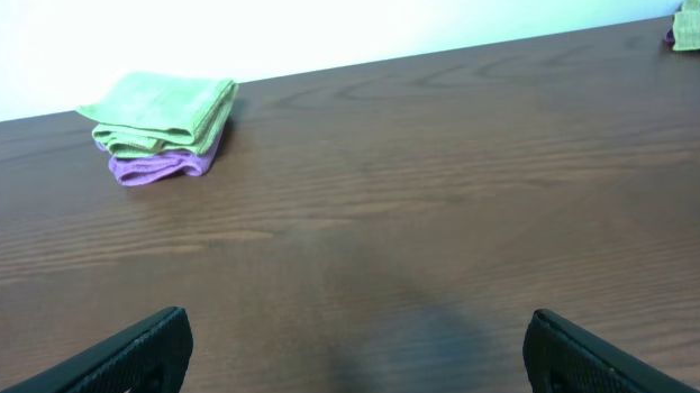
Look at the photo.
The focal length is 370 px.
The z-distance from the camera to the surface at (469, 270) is 27 centimetres.
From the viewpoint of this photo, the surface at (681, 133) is 37 centimetres away.
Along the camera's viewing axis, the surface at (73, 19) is 52 centimetres out.
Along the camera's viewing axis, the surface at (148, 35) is 55 centimetres out.
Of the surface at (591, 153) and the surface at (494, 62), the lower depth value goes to the surface at (591, 153).
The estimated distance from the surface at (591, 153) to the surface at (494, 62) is 24 centimetres.
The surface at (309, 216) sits 34 centimetres from the camera.
